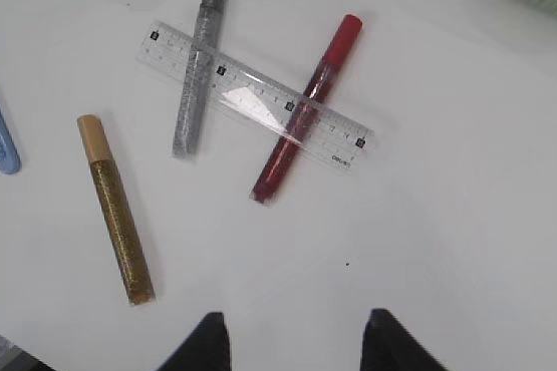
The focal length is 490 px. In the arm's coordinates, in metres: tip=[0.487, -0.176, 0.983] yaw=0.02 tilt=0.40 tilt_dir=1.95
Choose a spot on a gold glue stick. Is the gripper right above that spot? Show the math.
Gold glue stick: pixel (106, 177)
Spot straight below the gripper: (332, 244)
Gap right in the picture ≈ -0.148 m
Gap up in the picture ≈ 0.043 m
Picture right, in the arm's axes = (cos(yaw), sin(yaw)) = (cos(0.02), sin(0.02)) = (1.000, 0.020)
Picture up, in the arm's axes = (-sin(yaw), cos(yaw)) = (-0.020, 1.000)
Move = gap right · picture right + gap up · picture up = -0.148 · (1.000, 0.020) + 0.043 · (-0.020, 1.000) = (-0.149, 0.040) m
Target = tip + move = (0.487, -0.176) + (-0.149, 0.040) = (0.338, -0.136) m
Distance to move = √((-0.149)² + 0.040²) = 0.154 m
Lined up (within 0.02 m)? 0.154 ≥ 0.02, so no
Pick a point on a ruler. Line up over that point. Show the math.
Ruler: pixel (336, 140)
Spot straight below the gripper: (332, 244)
Gap right in the picture ≈ 0.003 m
Gap up in the picture ≈ 0.065 m
Picture right, in the arm's axes = (cos(yaw), sin(yaw)) = (cos(0.02), sin(0.02)) = (1.000, 0.020)
Picture up, in the arm's axes = (-sin(yaw), cos(yaw)) = (-0.020, 1.000)
Move = gap right · picture right + gap up · picture up = 0.003 · (1.000, 0.020) + 0.065 · (-0.020, 1.000) = (0.002, 0.065) m
Target = tip + move = (0.487, -0.176) + (0.002, 0.065) = (0.489, -0.111) m
Distance to move = √(0.002² + 0.065²) = 0.065 m
Already lined up (within 0.02 m)? 0.065 ≥ 0.02, so no
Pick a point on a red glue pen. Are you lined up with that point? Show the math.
Red glue pen: pixel (285, 152)
Spot straight below the gripper: (332, 244)
Gap right in the picture ≈ -0.029 m
Gap up in the picture ≈ 0.058 m
Picture right, in the arm's axes = (cos(yaw), sin(yaw)) = (cos(0.02), sin(0.02)) = (1.000, 0.020)
Picture up, in the arm's axes = (-sin(yaw), cos(yaw)) = (-0.020, 1.000)
Move = gap right · picture right + gap up · picture up = -0.029 · (1.000, 0.020) + 0.058 · (-0.020, 1.000) = (-0.030, 0.057) m
Target = tip + move = (0.487, -0.176) + (-0.030, 0.057) = (0.457, -0.119) m
Distance to move = √((-0.030)² + 0.057²) = 0.064 m
Lined up (within 0.02 m)? 0.064 ≥ 0.02, so no
